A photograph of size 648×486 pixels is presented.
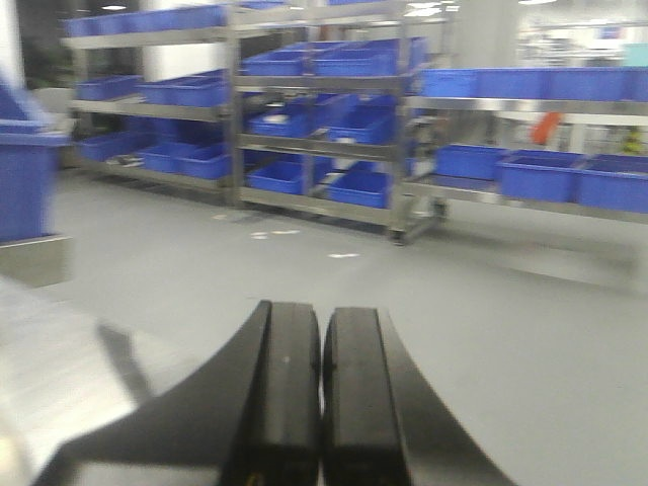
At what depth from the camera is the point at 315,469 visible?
0.251 feet

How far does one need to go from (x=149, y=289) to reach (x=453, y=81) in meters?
1.896

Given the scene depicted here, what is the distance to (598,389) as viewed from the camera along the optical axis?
1601 millimetres

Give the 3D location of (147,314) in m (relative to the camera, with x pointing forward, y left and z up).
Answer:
(2.171, 0.709, -0.401)

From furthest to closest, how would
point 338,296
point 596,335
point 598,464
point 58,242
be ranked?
point 338,296, point 596,335, point 598,464, point 58,242

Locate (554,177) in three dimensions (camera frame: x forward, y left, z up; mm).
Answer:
(2398, -1150, 207)

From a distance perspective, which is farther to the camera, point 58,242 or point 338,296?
point 338,296

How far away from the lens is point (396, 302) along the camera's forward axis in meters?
2.224

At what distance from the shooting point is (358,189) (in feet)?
11.073

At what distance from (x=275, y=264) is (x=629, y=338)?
1596 millimetres

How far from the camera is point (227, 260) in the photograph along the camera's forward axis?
8.989 ft

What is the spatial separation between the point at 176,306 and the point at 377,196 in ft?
4.568

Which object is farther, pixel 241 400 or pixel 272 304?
pixel 272 304

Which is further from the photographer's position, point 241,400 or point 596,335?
point 596,335

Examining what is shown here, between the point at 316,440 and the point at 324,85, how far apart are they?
3.104 meters

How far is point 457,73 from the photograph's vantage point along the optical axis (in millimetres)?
2680

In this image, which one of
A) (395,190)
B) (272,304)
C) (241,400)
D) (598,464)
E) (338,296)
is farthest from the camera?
(395,190)

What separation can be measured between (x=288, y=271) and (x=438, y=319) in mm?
835

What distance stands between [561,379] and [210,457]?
1.859 metres

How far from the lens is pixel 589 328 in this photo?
1954 millimetres

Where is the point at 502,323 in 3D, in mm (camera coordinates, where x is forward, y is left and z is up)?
(2012, -760, -408)

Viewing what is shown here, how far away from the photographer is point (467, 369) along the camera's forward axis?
1.726m

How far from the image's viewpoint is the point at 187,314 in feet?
7.086
